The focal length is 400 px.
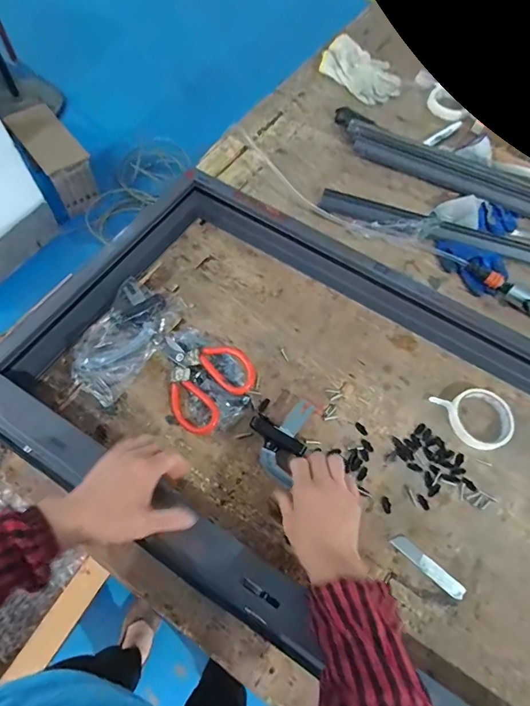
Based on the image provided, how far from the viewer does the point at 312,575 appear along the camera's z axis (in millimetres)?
409

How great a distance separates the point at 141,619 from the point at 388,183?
1282 millimetres

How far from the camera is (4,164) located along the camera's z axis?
1.366 metres

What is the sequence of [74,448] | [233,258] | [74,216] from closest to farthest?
1. [74,448]
2. [233,258]
3. [74,216]

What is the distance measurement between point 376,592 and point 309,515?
96 millimetres

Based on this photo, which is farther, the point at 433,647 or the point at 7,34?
the point at 7,34

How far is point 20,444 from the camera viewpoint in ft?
1.821

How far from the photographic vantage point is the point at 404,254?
75.5 centimetres

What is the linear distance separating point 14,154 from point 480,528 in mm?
1690

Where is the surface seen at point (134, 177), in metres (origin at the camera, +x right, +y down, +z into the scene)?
(-0.577, -0.780, 1.795)

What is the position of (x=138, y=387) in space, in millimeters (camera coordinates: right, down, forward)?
(-196, 54, 628)

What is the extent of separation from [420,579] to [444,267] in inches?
20.88

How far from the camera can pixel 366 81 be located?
970 mm

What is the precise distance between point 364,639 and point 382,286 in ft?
1.661

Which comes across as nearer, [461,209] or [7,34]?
[461,209]

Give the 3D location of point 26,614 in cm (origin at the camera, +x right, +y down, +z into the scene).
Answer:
(-62.8, 68.8, 106.6)

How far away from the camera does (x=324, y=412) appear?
62.3 cm

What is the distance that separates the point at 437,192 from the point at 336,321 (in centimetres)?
38.3

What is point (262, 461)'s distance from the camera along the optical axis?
57.4 centimetres

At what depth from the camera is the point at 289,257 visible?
0.753 metres

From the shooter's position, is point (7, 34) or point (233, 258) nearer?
point (233, 258)

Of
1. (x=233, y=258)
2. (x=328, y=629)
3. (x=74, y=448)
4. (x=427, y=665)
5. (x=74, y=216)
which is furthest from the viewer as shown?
(x=74, y=216)

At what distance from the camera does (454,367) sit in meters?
0.677
